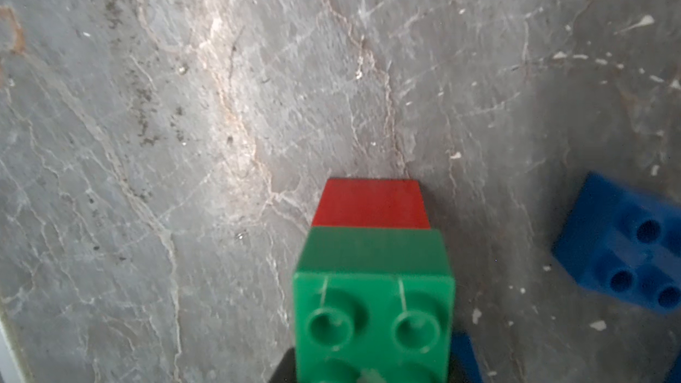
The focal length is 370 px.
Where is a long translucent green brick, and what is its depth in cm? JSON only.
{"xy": [373, 278], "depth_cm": 7.0}
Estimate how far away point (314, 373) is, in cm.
7.3
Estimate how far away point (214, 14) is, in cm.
11.8
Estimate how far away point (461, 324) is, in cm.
14.4
